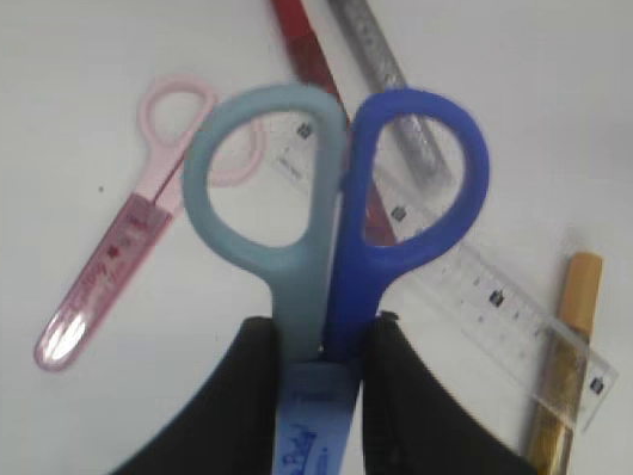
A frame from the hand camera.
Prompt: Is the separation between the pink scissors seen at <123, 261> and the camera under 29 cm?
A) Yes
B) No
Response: A

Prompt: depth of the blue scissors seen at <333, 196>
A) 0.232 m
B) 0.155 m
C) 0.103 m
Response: C

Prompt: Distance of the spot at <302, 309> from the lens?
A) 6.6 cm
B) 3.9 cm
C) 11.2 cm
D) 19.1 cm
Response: C

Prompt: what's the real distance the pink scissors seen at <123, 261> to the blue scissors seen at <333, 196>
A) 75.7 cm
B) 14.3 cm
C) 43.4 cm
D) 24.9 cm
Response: B

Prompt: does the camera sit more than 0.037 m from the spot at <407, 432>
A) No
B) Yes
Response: B

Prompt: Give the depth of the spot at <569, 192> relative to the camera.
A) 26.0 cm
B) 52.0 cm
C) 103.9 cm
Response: A

